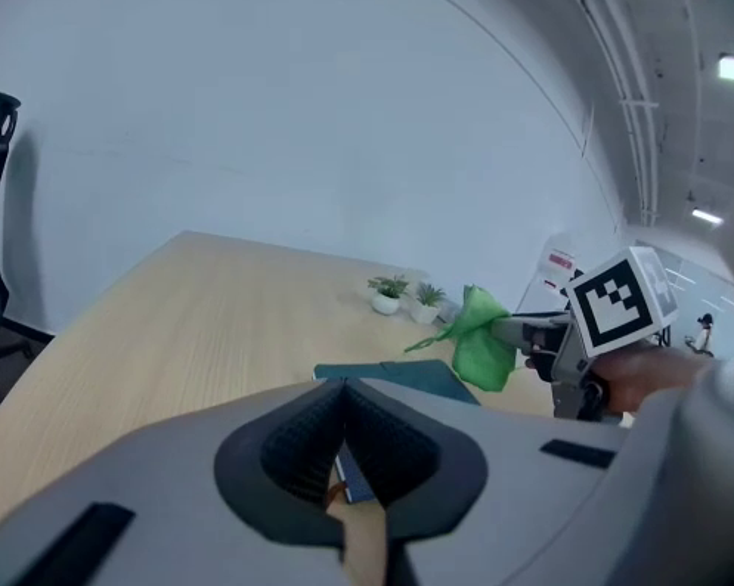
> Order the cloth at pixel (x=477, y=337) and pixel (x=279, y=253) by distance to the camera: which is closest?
cloth at pixel (x=477, y=337)
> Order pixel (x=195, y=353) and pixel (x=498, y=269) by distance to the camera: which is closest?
pixel (x=195, y=353)
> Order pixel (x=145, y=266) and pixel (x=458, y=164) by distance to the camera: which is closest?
pixel (x=145, y=266)
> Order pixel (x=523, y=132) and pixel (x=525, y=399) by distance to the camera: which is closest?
pixel (x=525, y=399)
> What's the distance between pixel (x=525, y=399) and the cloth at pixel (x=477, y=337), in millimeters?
197
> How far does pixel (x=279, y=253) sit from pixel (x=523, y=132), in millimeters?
1666
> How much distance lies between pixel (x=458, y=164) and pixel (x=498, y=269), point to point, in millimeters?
783
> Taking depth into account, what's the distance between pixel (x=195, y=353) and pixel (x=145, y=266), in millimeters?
289
